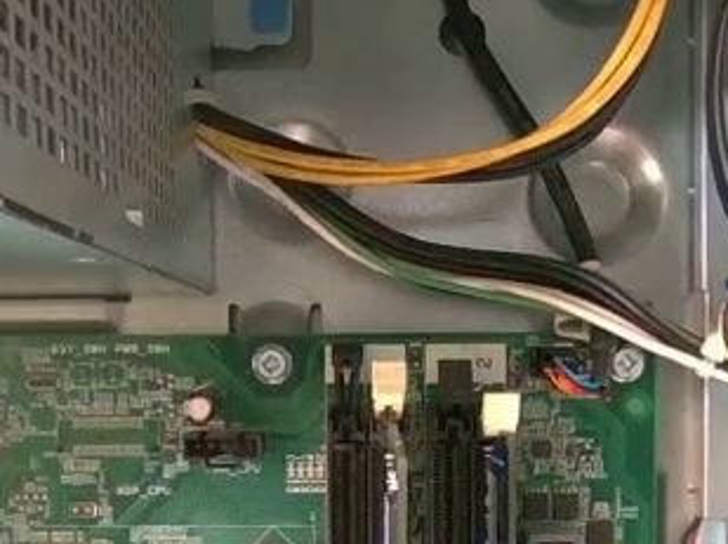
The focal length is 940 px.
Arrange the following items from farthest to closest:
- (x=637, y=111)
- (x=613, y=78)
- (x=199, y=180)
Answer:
(x=637, y=111) > (x=199, y=180) > (x=613, y=78)

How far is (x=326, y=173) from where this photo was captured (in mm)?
175

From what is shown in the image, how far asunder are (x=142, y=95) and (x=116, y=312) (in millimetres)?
67

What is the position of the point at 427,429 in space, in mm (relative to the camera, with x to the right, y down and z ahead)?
(12, 31, 178)

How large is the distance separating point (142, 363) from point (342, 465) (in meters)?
0.05

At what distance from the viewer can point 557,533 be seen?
18.6 centimetres

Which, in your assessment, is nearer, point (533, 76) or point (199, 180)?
point (199, 180)

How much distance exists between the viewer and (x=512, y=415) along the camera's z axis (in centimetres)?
17.1

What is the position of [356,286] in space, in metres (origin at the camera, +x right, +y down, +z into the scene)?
(-0.002, 0.003, 0.202)

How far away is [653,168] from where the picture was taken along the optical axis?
0.21 meters

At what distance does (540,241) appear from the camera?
0.20 metres

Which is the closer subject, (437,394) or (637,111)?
(437,394)

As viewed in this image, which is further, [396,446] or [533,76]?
[533,76]

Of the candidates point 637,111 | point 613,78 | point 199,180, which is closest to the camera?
point 613,78

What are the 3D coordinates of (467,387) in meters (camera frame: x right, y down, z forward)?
(0.021, 0.023, 0.185)

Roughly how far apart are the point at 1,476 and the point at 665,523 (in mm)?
141

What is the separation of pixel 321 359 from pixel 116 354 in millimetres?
43

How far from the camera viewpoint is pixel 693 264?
201 mm

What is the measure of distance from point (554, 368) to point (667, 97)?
6.5 cm

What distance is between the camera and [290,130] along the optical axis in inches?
8.13

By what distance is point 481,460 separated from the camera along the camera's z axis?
172 millimetres

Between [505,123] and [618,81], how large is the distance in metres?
0.05

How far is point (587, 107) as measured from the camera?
0.16 m
